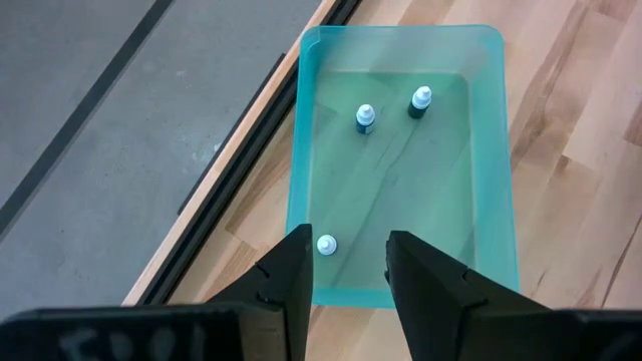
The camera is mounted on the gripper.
On the horizontal axis of the image, the bottle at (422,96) is positioned relative to the gripper on the right.
The gripper lines up with the translucent teal plastic tray at (413,176) by moving to the right.
The vertical direction in the image that takes the gripper away from the bottle is down.
For the bottle versus the translucent teal plastic tray at (413,176) in the camera frame, the vertical direction is up.
